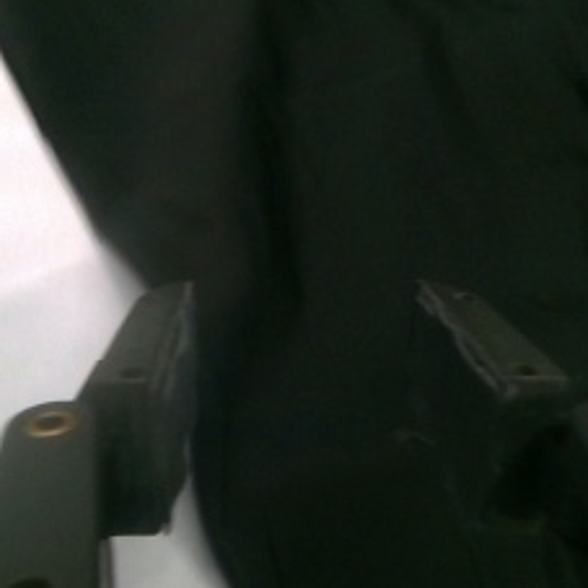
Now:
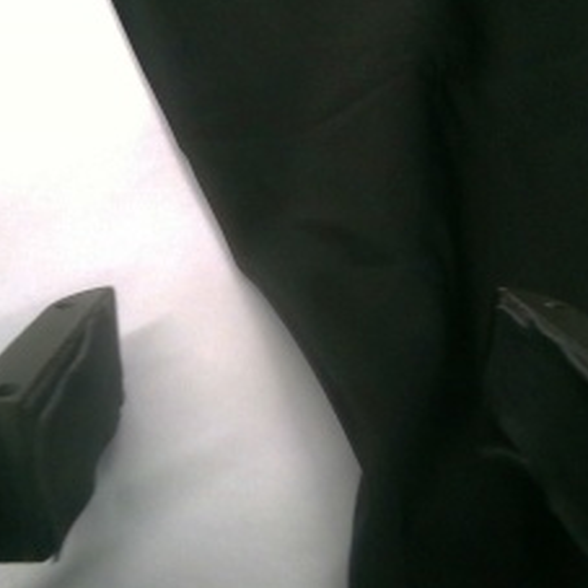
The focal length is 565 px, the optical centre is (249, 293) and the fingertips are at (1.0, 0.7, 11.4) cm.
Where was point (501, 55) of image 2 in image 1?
[295, 77]
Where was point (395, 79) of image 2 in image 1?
[219, 91]
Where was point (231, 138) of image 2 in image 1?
[87, 128]
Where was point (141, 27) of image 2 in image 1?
[7, 31]
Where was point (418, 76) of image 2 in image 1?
[237, 91]
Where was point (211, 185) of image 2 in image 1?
[70, 166]
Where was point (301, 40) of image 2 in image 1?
[143, 50]
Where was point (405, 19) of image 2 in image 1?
[224, 42]
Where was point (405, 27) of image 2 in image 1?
[224, 49]
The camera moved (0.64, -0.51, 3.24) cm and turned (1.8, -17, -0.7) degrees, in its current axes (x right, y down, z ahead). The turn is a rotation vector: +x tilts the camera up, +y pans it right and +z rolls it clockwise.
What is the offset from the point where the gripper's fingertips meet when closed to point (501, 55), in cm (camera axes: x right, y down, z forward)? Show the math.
Match in image 1: (295, 77)
Lens distortion: small
With the camera's turn undone = (295, 77) rotated by (-1.8, 17, 0.7) degrees = (474, 84)
Shift in y = 84 - 55 = 29 px
Pixels from centre = 84 - 293 = -209 px
Depth = (focal length × move down - pixels from centre × move ahead) / shift = (565 × (-0.51) - (-209) × 3.24) / 29 = (-288.15 - (-677.16)) / 29 = 389.01 / 29 = 13.4 cm
Right of the camera = (x - centre x) × depth / focal length = (501 - 249) × 13.4 / 565 = 6.0 cm
Down from the camera = (y - centre y) × depth / focal length = (55 - 293) × 13.4 / 565 = -5.6 cm
From the fingertips = (right, down, depth) - fingertips = (6.0, -5.6, 13.4) - (1.0, 0.7, 11.4) = (5.0, -6.3, 2.0) cm
Would closing now pinch that exact spot? no
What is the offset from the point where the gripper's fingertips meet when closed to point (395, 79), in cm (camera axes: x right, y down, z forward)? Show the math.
Match in image 1: (219, 91)
Lens distortion: small
With the camera's turn undone = (219, 91) rotated by (-1.8, 17, 0.7) degrees = (391, 106)
Shift in y = 106 - 79 = 27 px
Pixels from centre = 106 - 293 = -187 px
Depth = (focal length × move down - pixels from centre × move ahead) / shift = (565 × (-0.51) - (-187) × 3.24) / 27 = (-288.15 - (-605.88)) / 27 = 317.73 / 27 = 11.8 cm
Right of the camera = (x - centre x) × depth / focal length = (395 - 249) × 11.8 / 565 = 3.0 cm
Down from the camera = (y - centre y) × depth / focal length = (79 - 293) × 11.8 / 565 = -4.5 cm
From the fingertips = (right, down, depth) - fingertips = (3.0, -4.5, 11.8) - (1.0, 0.7, 11.4) = (2.0, -5.2, 0.4) cm
Would closing now pinch that exact spot? no
